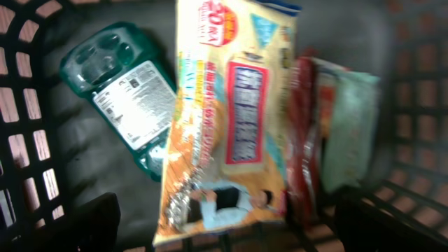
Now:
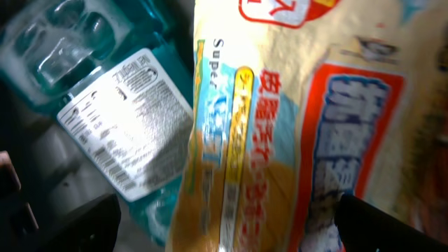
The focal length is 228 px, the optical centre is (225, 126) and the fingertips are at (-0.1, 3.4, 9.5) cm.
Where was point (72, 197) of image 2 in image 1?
[81, 168]
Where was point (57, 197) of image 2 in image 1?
[71, 168]
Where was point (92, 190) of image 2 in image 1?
[96, 162]
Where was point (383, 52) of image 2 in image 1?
[255, 58]
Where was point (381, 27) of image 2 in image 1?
[253, 48]
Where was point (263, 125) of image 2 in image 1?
[210, 84]
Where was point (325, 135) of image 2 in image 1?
[238, 93]
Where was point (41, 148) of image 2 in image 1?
[63, 131]
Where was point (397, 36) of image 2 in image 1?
[260, 52]
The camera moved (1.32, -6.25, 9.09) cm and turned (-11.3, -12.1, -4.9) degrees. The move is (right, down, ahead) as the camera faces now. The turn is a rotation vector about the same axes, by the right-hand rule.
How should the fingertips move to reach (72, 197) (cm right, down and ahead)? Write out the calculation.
Same point in image 1: (81, 168)
Lens distortion: small
Without the rotation = (81, 168) rotated by (11.3, 12.1, 4.9) degrees = (142, 111)
Shift in y = 111 - 197 = -86 px
Pixels from centre = 111 - 126 = -15 px
Depth = (focal length · move down - pixels from centre · move ahead) / shift = (228 · (-6.25) - (-15) · 9.09) / (-86) = (-1425 - (-136.35)) / (-86) = -1288.65 / (-86) = 15.0 cm
Right of the camera ≈ -10.3 cm
Down from the camera ≈ 4.7 cm
From the fingertips = (right, down, depth) - fingertips = (-10.3, 4.7, 15.0) - (-0.1, 3.4, 9.5) = (-10.2, 1.3, 5.5) cm
Between the fingers? no
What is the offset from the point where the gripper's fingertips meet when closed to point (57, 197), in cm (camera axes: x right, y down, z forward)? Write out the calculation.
Same point in image 1: (71, 168)
Lens distortion: small
Without the rotation = (71, 168) rotated by (11.3, 12.1, 4.9) degrees = (134, 111)
Shift in y = 111 - 197 = -86 px
Pixels from centre = 111 - 126 = -15 px
Depth = (focal length · move down - pixels from centre · move ahead) / shift = (228 · (-6.25) - (-15) · 9.09) / (-86) = (-1425 - (-136.35)) / (-86) = -1288.65 / (-86) = 15.0 cm
Right of the camera = (x - centre x) · depth / focal length = (57 - 225) · 15.0 / 228 = -11.1 cm
Down from the camera = (y - centre y) · depth / focal length = (197 - 126) · 15.0 / 228 = 4.7 cm
From the fingertips = (right, down, depth) - fingertips = (-11.1, 4.7, 15.0) - (-0.1, 3.4, 9.5) = (-11.0, 1.3, 5.5) cm
Between the fingers? no
